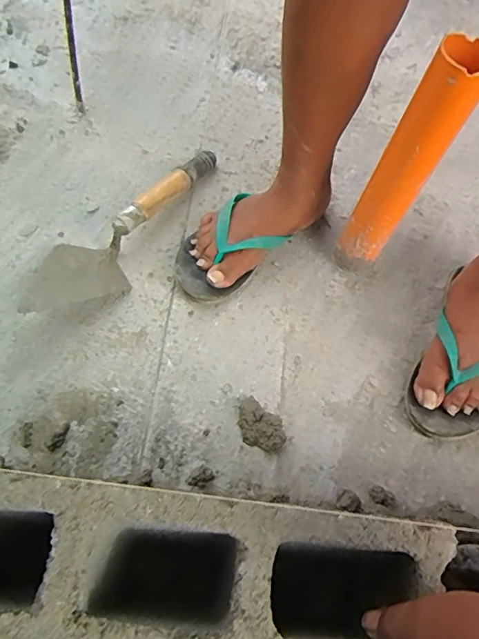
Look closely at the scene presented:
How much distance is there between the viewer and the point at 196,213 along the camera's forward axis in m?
0.727

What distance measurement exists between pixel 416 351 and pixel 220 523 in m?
0.415

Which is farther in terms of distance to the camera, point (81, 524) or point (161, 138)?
point (161, 138)

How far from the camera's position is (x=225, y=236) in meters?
0.654

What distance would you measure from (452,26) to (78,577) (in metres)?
1.204

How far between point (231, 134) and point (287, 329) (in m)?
0.375

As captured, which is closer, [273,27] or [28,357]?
[28,357]

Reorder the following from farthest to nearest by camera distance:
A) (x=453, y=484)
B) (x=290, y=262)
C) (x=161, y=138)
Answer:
(x=161, y=138) → (x=290, y=262) → (x=453, y=484)

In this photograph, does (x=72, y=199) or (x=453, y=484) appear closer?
(x=453, y=484)

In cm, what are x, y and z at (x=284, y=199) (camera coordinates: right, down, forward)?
(5.8, -15.4, 63.3)

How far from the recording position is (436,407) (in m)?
0.578

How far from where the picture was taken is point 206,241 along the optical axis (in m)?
0.658

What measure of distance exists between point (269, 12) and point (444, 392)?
0.833m

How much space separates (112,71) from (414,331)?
0.679 meters

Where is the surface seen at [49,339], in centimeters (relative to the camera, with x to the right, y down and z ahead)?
(-23.4, 2.5, 60.8)

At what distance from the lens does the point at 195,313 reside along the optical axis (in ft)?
2.095

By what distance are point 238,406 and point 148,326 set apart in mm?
154

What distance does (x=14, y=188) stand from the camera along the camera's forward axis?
2.403ft

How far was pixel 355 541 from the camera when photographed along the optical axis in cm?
31.2

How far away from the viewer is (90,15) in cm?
94.3

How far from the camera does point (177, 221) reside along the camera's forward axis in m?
0.716

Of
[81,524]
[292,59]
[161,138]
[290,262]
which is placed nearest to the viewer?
[81,524]

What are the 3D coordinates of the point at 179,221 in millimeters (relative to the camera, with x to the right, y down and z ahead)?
(-88, -142, 716)
